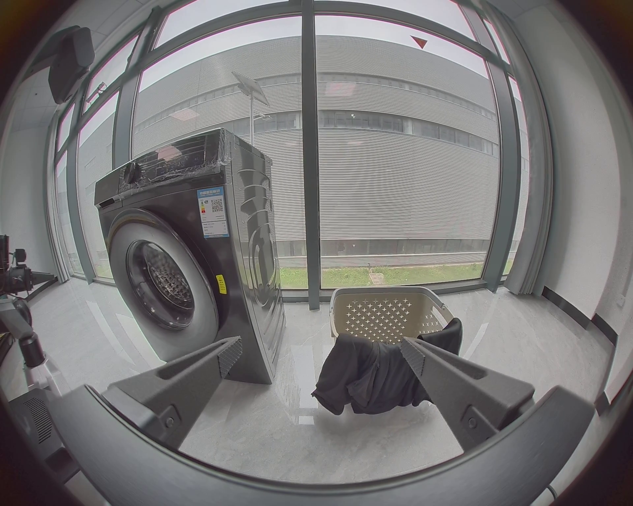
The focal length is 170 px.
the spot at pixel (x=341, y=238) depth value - 104 cm
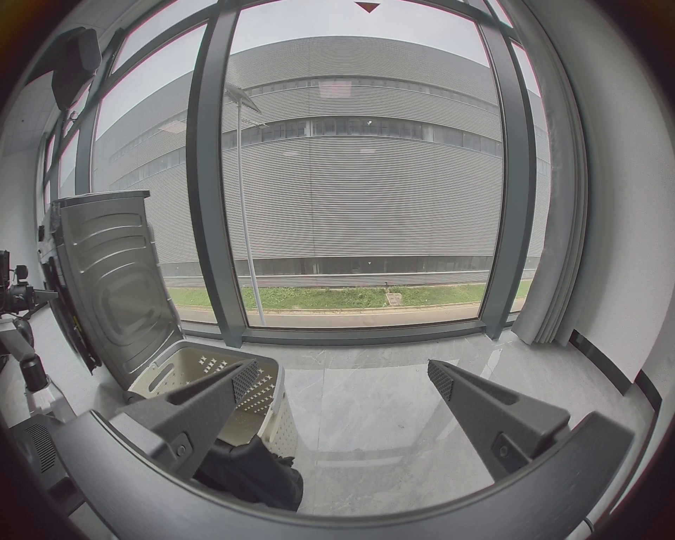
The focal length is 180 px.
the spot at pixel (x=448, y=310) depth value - 95 cm
